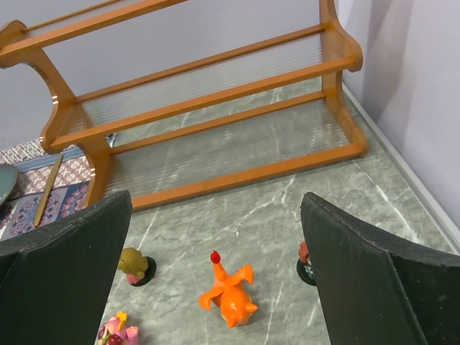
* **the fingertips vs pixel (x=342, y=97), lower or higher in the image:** lower
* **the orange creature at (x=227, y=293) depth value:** 0.358 m
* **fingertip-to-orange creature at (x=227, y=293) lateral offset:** 0.010 m to the right
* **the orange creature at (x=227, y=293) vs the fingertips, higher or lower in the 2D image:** lower
